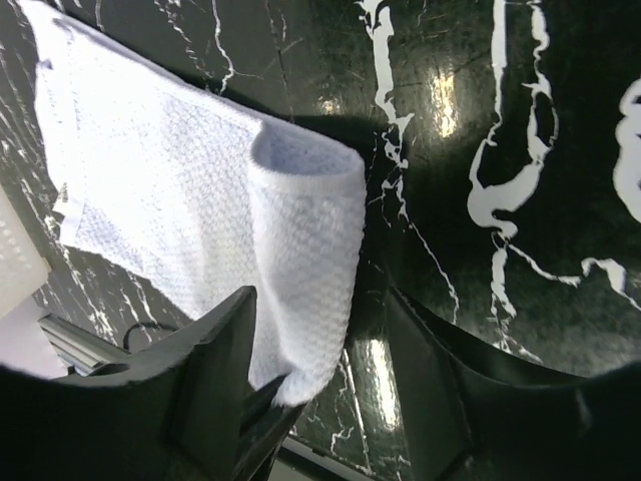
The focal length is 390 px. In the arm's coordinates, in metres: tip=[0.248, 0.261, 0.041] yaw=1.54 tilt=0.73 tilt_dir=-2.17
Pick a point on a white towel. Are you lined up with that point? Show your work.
White towel: pixel (201, 192)
Spot straight below the gripper: (320, 295)
Error right in the picture ~ -0.082 m
Error up in the picture ~ 0.019 m
Picture right, in the arm's axes = (cos(yaw), sin(yaw)) = (cos(1.54), sin(1.54)) = (0.031, 1.000)
Picture up, in the arm's axes = (-sin(yaw), cos(yaw)) = (-1.000, 0.031)
Move = error right * picture right + error up * picture up = -0.082 * (0.031, 1.000) + 0.019 * (-1.000, 0.031) = (-0.022, -0.081) m
Target = tip + move = (0.248, 0.261) + (-0.022, -0.081) = (0.226, 0.180) m
Length of the move = sqrt((-0.022)**2 + (-0.081)**2) = 0.084 m
Lined up (within 0.02 m)? 0.084 >= 0.02, so no
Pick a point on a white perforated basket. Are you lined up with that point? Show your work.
White perforated basket: pixel (23, 268)
Spot straight below the gripper: (320, 295)
Error right in the picture ~ -0.409 m
Error up in the picture ~ -0.137 m, after correcting for the viewing angle (in raw pixels, the point is above the landing spot)
Picture right, in the arm's axes = (cos(yaw), sin(yaw)) = (cos(1.54), sin(1.54)) = (0.031, 1.000)
Picture up, in the arm's axes = (-sin(yaw), cos(yaw)) = (-1.000, 0.031)
Move = error right * picture right + error up * picture up = -0.409 * (0.031, 1.000) + (-0.137) * (-1.000, 0.031) = (0.124, -0.413) m
Target = tip + move = (0.248, 0.261) + (0.124, -0.413) = (0.372, -0.152) m
Length of the move = sqrt(0.124**2 + (-0.413)**2) = 0.431 m
Lined up (within 0.02 m)? 0.431 >= 0.02, so no
